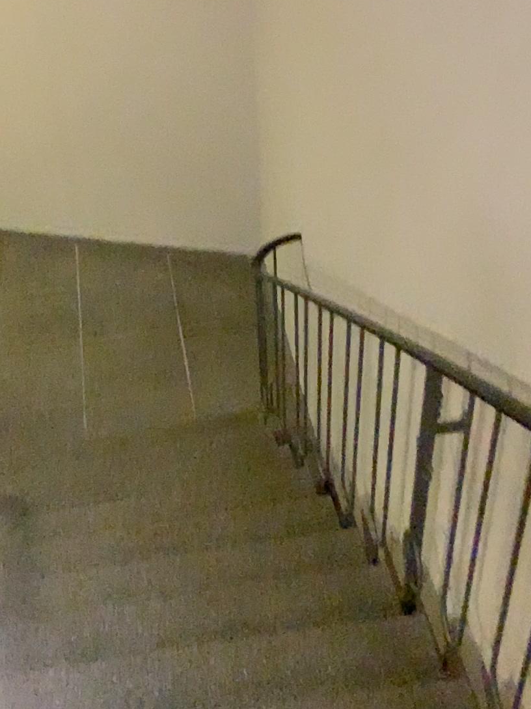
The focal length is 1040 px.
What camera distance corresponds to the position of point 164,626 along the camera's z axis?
2983 millimetres

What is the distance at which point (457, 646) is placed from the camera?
286 cm

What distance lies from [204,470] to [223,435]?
0.42 m

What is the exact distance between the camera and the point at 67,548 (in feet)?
12.1

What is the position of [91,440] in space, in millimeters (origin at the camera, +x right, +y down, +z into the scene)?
(-824, 408, 4866)

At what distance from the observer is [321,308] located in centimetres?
376

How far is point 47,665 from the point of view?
2.83 metres

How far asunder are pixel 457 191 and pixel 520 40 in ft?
1.84

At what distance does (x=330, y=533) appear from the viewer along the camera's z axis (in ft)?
12.0

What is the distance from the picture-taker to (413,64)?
2737mm

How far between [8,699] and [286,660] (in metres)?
0.74

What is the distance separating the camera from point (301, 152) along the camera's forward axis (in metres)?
4.56

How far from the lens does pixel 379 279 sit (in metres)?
3.41

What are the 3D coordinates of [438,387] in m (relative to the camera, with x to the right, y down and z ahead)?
(0.45, 0.09, 2.72)

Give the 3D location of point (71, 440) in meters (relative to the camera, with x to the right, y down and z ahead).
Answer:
(-0.92, 0.41, 4.89)
